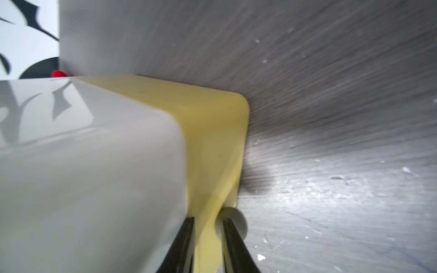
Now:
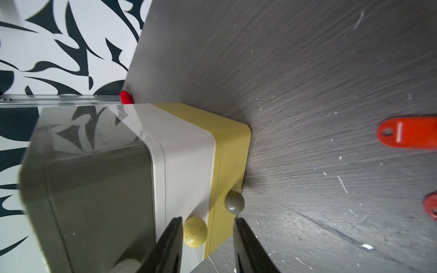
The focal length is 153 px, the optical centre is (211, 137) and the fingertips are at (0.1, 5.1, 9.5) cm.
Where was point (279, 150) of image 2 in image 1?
[303, 132]
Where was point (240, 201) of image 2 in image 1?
[239, 222]
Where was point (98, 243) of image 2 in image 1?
out of view
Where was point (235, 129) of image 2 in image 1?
[217, 103]
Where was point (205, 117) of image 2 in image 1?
[165, 89]
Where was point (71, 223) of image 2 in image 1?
out of view
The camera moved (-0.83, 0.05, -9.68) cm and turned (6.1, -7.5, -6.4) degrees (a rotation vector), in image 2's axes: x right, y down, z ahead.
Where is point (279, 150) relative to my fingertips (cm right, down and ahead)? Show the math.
Same point in image 1: (303, 132)
Lens distortion: small
With the camera's turn undone = (303, 132) rotated by (-6.1, 7.5, 6.4) degrees = (332, 161)
Disparity in x = 332 - 279 = 53 px
Pixels from centre = 332 - 211 = 121 px
Depth = (focal length * move right - pixels from centre * move ahead) / disparity = (153 * (-0.83) - 121 * (-9.68)) / 53 = (-126.99 - (-1171.28)) / 53 = 1044.29 / 53 = 19.7 cm
Right of the camera = (x - centre x) * depth / focal length = (279 - 211) * 19.7 / 153 = 8.8 cm
Down from the camera = (y - centre y) * depth / focal length = (150 - 137) * 19.7 / 153 = 1.7 cm
From the fingertips = (right, down, depth) - fingertips = (8.8, 1.7, 19.7) - (0.1, 5.1, 9.5) = (8.7, -3.4, 10.2) cm
Between the fingers? no
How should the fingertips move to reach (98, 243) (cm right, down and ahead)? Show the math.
Same point in image 1: out of view, so can't triangulate
Depth by eye ~ 10.7 cm
Right of the camera ~ -7.9 cm
Down from the camera ~ 6.9 cm
From the fingertips = (right, down, depth) - fingertips = (-7.9, 6.9, 10.7) - (0.1, 5.1, 9.5) = (-8.0, 1.8, 1.2) cm
Between the fingers? no
